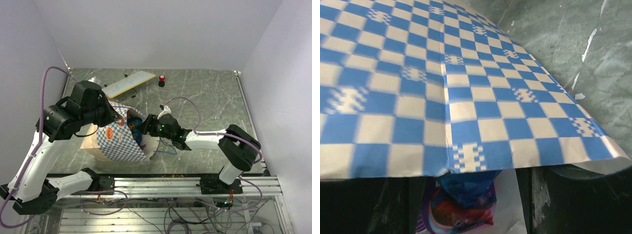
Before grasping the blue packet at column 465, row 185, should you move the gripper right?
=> No.
